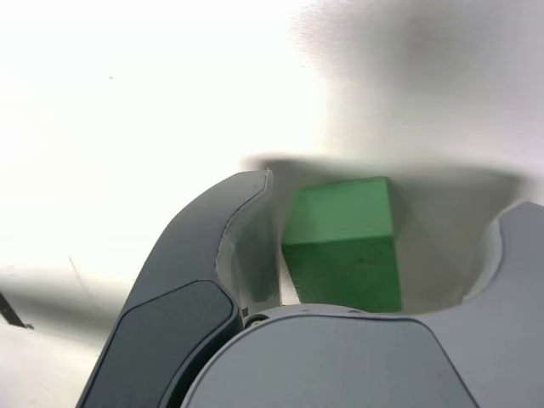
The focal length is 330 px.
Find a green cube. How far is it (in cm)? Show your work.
Pixel: (343, 241)
Opposite edges: (283, 255), (394, 243)
Size in the image = √((394 − 283)² + (255 − 243)²) = 112 px
Real size ≈ 3.9 cm
Distance from the camera = focal length × real size / size in the image = 330 × 3.9 / 112 = 11.5 cm
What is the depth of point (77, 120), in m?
0.159
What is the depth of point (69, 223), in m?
0.205
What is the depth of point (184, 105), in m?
0.142
